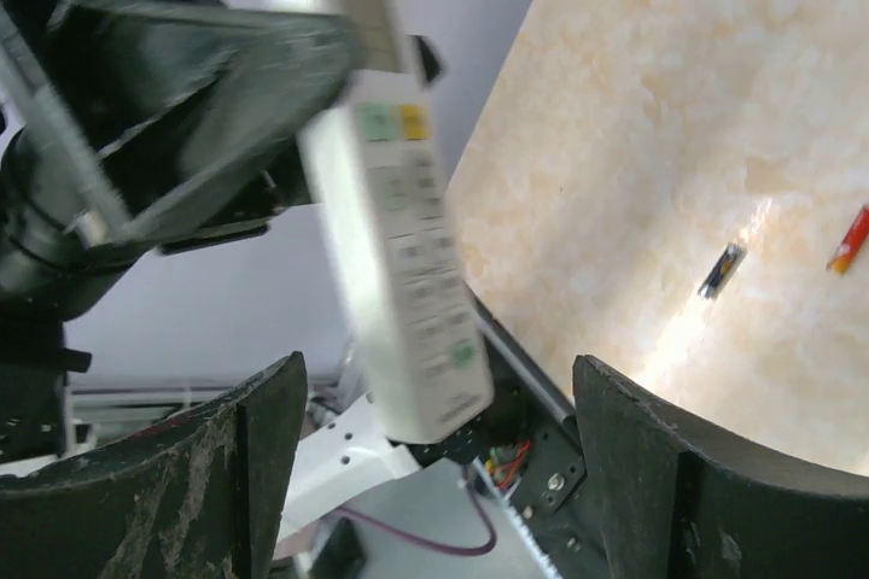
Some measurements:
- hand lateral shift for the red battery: Right 0.246 m
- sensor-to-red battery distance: 0.324 m
